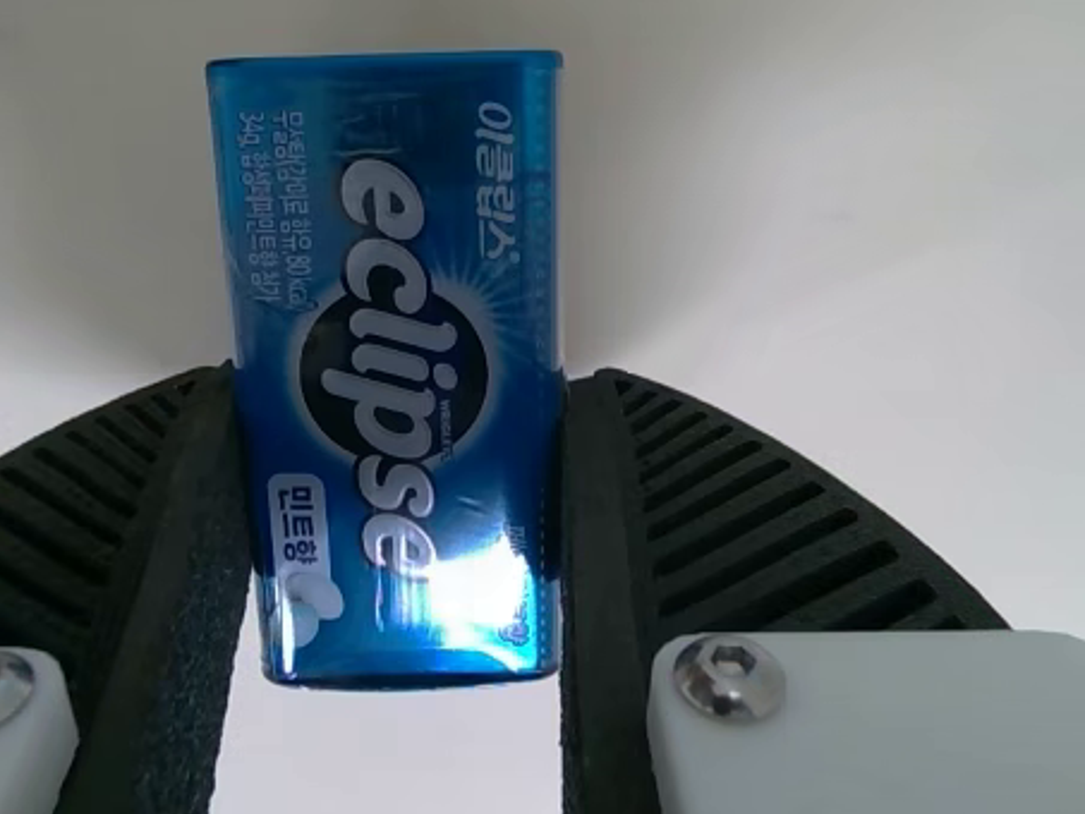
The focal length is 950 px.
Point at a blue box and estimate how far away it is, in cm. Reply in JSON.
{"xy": [386, 180], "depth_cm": 9.9}
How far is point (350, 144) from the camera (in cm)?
9.8
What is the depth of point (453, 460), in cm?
10.7
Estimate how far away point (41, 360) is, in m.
0.14
